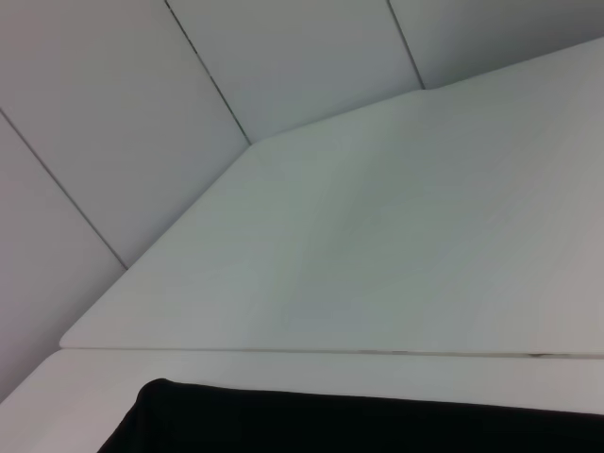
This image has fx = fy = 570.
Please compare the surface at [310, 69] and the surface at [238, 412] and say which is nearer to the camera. From the camera's viewpoint, the closer of the surface at [310, 69] and the surface at [238, 412] is the surface at [238, 412].
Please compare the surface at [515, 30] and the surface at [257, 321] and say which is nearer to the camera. From the camera's viewpoint, the closer of the surface at [515, 30] and the surface at [257, 321] is the surface at [257, 321].
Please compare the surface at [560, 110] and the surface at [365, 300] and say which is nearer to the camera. From the camera's viewpoint, the closer of the surface at [560, 110] and the surface at [365, 300] is the surface at [365, 300].
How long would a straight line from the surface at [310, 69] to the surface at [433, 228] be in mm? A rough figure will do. Measured point to point, the surface at [310, 69] and the surface at [433, 228] are 544 mm apart.
